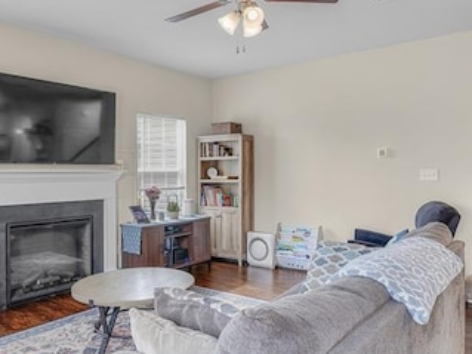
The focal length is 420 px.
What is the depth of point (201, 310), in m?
1.51
